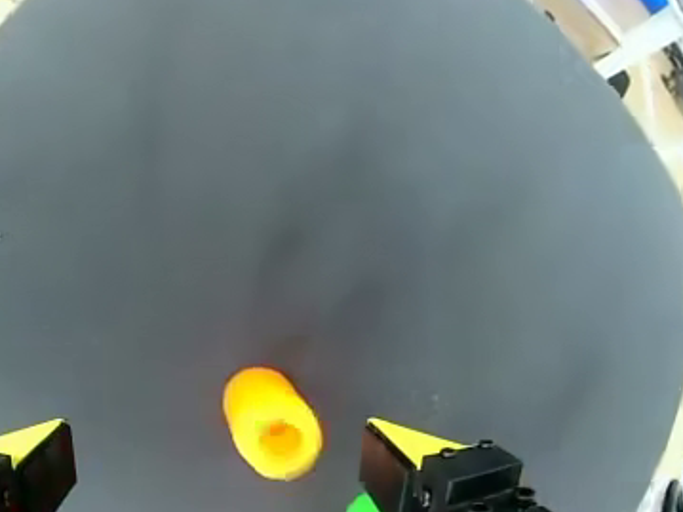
Check whether the orange cylinder seen at column 273, row 421 lies at a greater depth than the point at column 115, row 82. Write 1 for yes and 0 for no.
=> 0
Find the distance between the point at column 451, row 35 and the camera. Tell me briefly.
=> 9.2 in, roughly.
Estimate how far from the lens the point at column 351, row 177 is. Tell me briefly.
=> 7.7 in from the camera.
the depth at the point at column 160, row 229? Tell me briefly.
=> Around 6.5 in.
What distance separates the point at column 117, row 202 from the camera? Tell me briefly.
=> 6.3 in from the camera.
